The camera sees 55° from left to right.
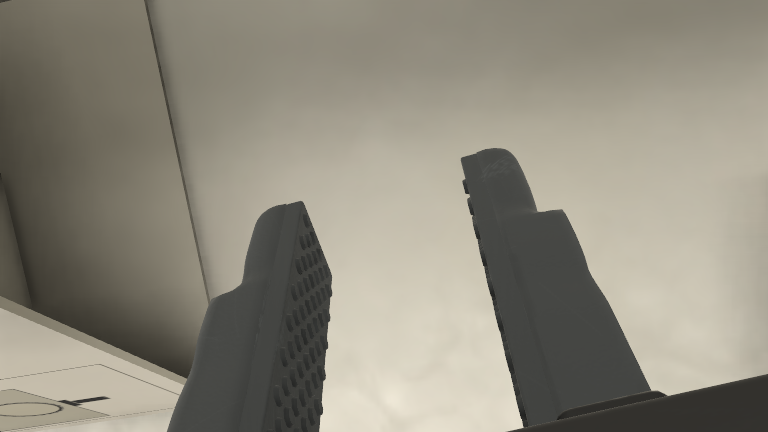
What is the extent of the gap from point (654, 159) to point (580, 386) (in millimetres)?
243

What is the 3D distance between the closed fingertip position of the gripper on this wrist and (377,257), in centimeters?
16.9

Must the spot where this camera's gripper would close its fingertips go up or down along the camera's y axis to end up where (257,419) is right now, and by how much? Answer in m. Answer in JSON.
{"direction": "down", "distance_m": 0.026}

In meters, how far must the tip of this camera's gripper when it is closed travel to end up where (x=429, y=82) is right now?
0.17

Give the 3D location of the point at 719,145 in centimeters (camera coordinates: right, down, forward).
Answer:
(13.8, -2.9, 30.2)

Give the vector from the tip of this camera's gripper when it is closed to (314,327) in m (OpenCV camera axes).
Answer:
(-0.014, 0.019, -0.023)

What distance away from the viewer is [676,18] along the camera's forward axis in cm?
29.8

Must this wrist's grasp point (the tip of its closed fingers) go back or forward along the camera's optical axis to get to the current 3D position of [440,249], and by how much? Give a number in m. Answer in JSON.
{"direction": "forward", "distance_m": 0.165}

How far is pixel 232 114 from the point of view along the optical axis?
0.32m

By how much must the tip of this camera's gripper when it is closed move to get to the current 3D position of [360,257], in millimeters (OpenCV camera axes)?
(-12, 18, 169)

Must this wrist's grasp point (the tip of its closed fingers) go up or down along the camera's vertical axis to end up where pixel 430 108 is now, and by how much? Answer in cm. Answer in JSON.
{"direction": "up", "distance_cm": 4.6}

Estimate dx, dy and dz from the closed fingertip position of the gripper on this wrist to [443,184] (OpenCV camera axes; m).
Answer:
(0.024, -0.014, 0.162)

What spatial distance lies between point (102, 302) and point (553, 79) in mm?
222

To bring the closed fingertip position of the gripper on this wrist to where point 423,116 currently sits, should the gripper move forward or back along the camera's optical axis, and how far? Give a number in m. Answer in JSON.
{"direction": "forward", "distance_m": 0.159}

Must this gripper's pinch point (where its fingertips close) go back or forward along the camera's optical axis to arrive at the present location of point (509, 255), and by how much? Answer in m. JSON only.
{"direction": "back", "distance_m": 0.043}

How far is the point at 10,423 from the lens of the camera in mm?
319

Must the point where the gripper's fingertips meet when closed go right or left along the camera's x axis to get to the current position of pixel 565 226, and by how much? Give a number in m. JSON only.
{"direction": "right", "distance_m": 0.026}

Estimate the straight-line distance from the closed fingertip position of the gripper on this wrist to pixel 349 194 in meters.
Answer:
0.17

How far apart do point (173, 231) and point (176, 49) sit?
0.08 m

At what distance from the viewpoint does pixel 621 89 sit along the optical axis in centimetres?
30.3
